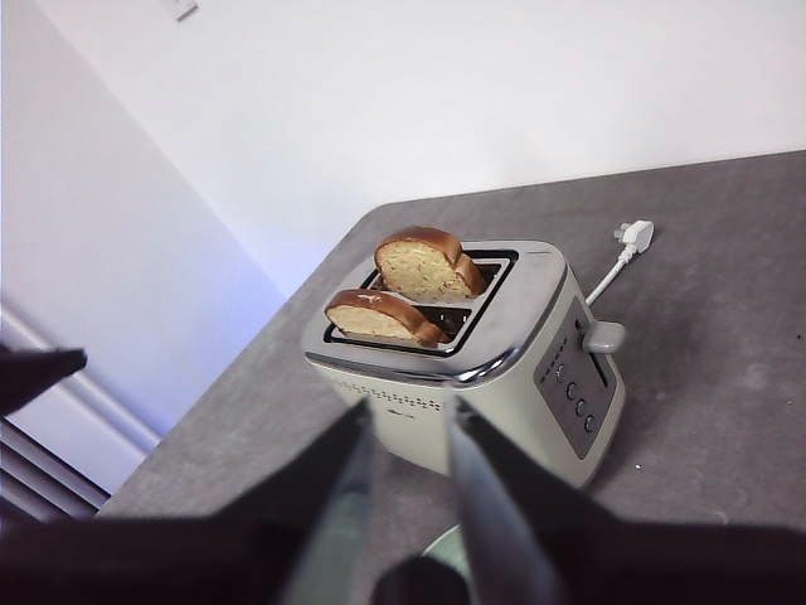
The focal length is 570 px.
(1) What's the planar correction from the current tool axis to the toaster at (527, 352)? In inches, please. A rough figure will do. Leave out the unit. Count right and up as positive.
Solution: (+3, -4)
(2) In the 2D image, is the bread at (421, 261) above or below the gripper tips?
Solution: above
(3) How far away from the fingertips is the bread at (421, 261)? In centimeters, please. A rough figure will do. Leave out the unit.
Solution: 36
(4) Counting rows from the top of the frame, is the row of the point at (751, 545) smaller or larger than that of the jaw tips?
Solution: larger
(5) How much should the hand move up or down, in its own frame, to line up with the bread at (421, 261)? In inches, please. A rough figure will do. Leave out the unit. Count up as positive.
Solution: -3
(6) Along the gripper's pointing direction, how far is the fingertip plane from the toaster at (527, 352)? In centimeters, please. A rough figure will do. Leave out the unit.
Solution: 24
